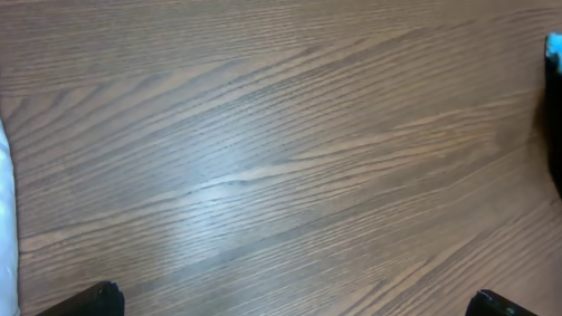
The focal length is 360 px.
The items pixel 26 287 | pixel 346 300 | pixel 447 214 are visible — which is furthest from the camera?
pixel 447 214

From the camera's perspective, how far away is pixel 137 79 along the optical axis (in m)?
0.370

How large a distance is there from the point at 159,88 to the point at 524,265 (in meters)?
0.507

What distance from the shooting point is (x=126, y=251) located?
334 millimetres

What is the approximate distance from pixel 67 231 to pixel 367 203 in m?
0.303

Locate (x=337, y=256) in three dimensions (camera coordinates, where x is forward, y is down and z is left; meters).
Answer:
(0.392, 0.108, -0.063)

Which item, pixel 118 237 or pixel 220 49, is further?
pixel 220 49

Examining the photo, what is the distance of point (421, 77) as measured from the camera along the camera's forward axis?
0.476 metres

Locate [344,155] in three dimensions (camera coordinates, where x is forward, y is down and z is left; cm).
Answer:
(41.9, -0.2, -7.4)

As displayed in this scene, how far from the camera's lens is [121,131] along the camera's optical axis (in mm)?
355

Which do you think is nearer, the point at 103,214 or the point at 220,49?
the point at 103,214

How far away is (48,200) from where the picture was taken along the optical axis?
32.5 centimetres

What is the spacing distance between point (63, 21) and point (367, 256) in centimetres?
39.2

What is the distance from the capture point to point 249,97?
40.0 cm

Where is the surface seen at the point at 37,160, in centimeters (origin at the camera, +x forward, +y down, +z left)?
(32.9, 0.2, 21.6)

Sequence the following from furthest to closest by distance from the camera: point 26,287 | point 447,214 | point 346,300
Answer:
point 447,214
point 346,300
point 26,287

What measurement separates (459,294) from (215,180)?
1.067 feet

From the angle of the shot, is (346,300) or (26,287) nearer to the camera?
(26,287)

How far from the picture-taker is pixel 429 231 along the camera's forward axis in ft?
1.419

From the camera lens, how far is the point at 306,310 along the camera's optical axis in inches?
14.57

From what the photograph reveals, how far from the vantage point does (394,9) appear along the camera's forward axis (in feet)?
1.596

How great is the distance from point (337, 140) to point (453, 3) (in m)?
0.291

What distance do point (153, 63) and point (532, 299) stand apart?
551mm
